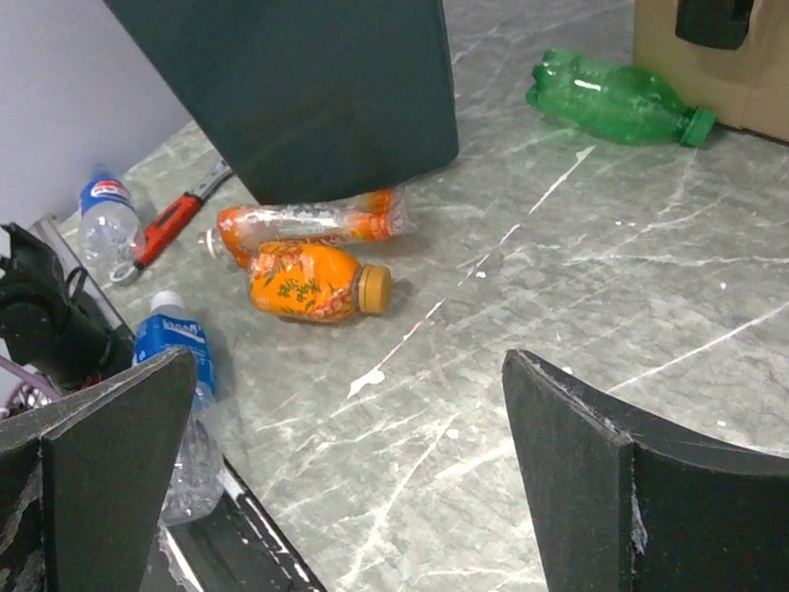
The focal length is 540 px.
[INFO] the green bottle at pixel (614, 100) left-right offset from the fingertips: right 22.2 centimetres
[INFO] lateral correction for the blue-labelled bottle at pixel (168, 332): left 16.4 centimetres
[INFO] the green bottle at pixel (614, 100) depth along approach from the gripper tips: 35.4 centimetres
[INFO] viewer distance to the blue-labelled bottle at pixel (168, 332): 44.8 centimetres
